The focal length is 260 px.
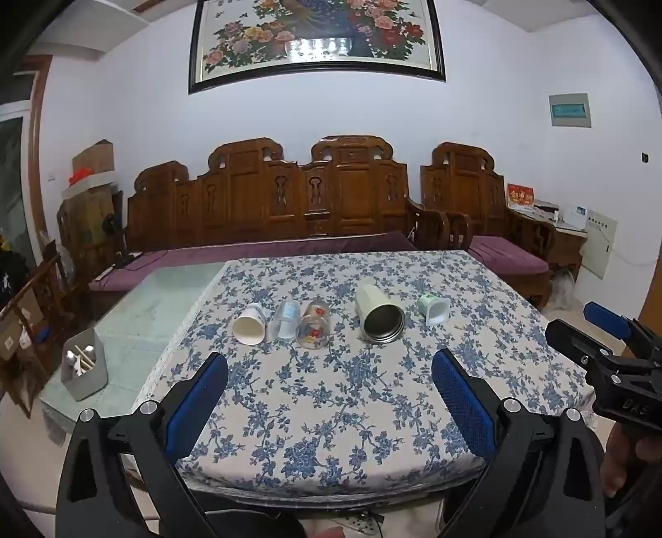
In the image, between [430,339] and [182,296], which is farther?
[182,296]

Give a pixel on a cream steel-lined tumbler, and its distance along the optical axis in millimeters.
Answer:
[378, 313], 497 millimeters

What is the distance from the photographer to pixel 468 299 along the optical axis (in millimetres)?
644

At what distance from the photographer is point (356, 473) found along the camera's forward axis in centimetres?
26.5

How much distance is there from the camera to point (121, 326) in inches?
22.12

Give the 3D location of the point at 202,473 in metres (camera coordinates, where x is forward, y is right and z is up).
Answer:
(0.255, -0.185, -0.278)

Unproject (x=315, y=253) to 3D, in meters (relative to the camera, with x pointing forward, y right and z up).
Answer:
(1.324, -0.081, 0.147)

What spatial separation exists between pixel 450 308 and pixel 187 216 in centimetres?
169.3

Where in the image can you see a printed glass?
(313, 325)

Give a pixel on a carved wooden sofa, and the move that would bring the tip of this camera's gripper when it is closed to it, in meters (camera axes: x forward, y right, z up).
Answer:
[269,198], offset (1.405, -0.392, 0.561)

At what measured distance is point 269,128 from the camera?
4.627 ft

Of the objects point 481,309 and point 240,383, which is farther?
point 481,309

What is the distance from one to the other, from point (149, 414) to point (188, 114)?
1.998 metres

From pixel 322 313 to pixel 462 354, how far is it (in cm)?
30.5

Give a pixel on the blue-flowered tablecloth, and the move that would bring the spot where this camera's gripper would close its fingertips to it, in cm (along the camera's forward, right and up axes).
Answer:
(331, 405), offset (24.6, 0.1, -16.5)

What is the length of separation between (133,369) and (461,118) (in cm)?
215.9

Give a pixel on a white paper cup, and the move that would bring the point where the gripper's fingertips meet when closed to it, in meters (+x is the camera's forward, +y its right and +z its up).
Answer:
(249, 325), offset (0.373, -0.168, -0.057)

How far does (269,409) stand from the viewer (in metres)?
0.368

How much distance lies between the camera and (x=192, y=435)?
7.1 centimetres

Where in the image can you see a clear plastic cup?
(284, 320)

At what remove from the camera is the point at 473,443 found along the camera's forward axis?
0.069m

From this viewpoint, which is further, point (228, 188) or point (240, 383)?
point (228, 188)

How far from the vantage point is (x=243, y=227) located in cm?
156.5
